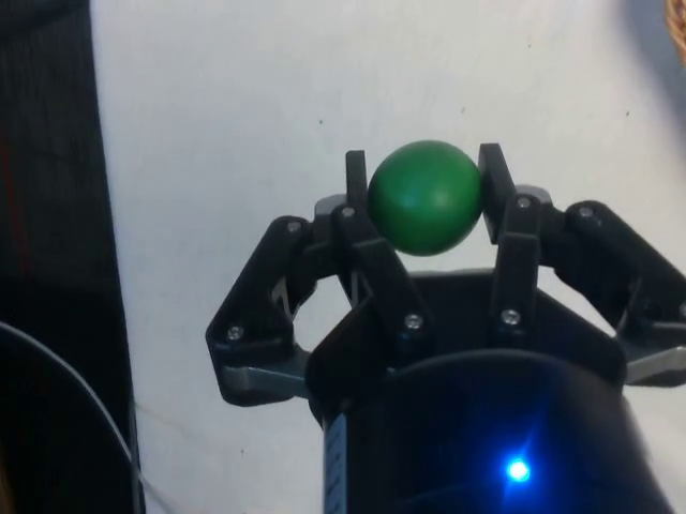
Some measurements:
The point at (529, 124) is 0 cm above the table.
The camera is 51 cm above the table.
